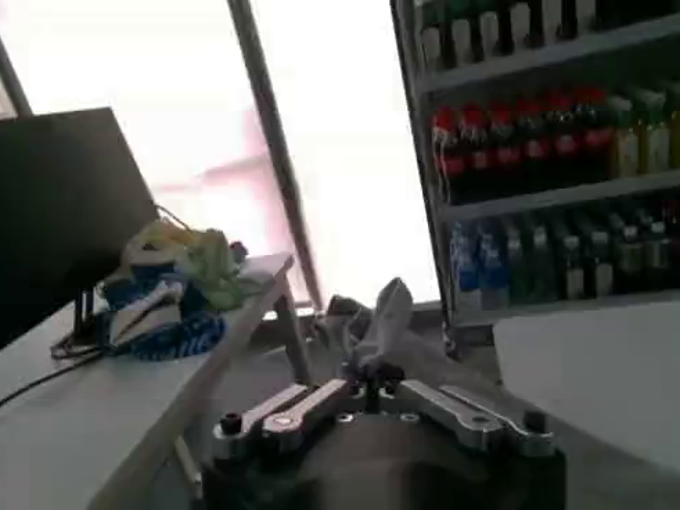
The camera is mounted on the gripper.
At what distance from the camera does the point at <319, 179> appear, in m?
2.034
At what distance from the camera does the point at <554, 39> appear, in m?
1.132
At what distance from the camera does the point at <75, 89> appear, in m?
2.116
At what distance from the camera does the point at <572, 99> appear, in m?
1.208
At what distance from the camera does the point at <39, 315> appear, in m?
0.715
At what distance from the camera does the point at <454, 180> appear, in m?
1.283
